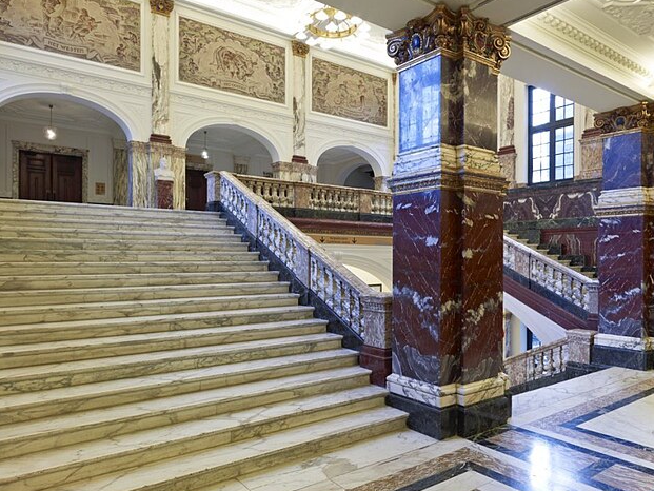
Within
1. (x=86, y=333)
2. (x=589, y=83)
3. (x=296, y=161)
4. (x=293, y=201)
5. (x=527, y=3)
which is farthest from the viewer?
(x=296, y=161)

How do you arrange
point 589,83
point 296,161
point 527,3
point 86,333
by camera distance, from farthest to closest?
point 296,161, point 589,83, point 86,333, point 527,3

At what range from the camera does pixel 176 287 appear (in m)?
6.40

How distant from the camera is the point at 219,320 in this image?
571 centimetres

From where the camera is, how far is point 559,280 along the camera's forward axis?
887 cm

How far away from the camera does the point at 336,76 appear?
16087 mm

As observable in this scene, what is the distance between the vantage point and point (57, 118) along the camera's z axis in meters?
15.4

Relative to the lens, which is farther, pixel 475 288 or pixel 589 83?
pixel 589 83

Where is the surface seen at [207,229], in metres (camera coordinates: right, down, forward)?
(-2.10, -0.28, 8.87)

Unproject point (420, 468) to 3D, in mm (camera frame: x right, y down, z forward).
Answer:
(717, 1699, 3673)

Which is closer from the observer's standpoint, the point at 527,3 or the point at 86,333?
the point at 527,3

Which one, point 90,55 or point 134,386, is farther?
point 90,55

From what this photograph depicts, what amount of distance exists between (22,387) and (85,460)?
114 centimetres

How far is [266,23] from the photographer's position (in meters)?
14.6

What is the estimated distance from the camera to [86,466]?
337cm

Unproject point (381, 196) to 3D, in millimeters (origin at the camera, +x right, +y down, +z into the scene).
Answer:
(1363, -1200, 12110)

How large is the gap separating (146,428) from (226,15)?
41.9ft

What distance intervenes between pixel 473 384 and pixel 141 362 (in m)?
3.05

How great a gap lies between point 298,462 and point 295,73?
13.4m

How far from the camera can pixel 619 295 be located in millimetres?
7042

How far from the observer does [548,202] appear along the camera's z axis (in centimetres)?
1281

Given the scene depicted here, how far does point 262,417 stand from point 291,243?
3.42 meters

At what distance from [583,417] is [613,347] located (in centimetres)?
279
